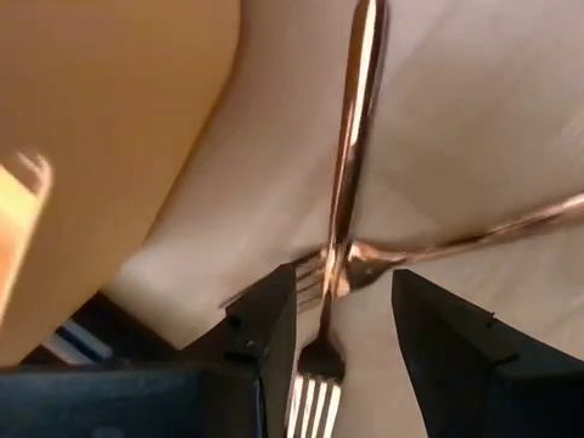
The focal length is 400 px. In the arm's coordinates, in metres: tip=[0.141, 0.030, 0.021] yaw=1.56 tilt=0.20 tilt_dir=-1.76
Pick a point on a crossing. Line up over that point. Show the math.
Crossing: at (340, 262)
Where the gripper would land: (362, 237)
Error right in the picture ~ -0.009 m
Error up in the picture ~ -0.011 m
Picture right, in the arm's axes = (cos(yaw), sin(yaw)) = (cos(1.56), sin(1.56)) = (0.011, 1.000)
Picture up, in the arm's axes = (-sin(yaw), cos(yaw)) = (-1.000, 0.011)
Move = error right * picture right + error up * picture up = -0.009 * (0.011, 1.000) + (-0.011) * (-1.000, 0.011) = (0.011, -0.009) m
Target = tip + move = (0.141, 0.030) + (0.011, -0.009) = (0.152, 0.021) m
Length of the move = sqrt(0.011**2 + (-0.009)**2) = 0.014 m
Lined up already (within 0.02 m)? 0.014 < 0.02, so yes
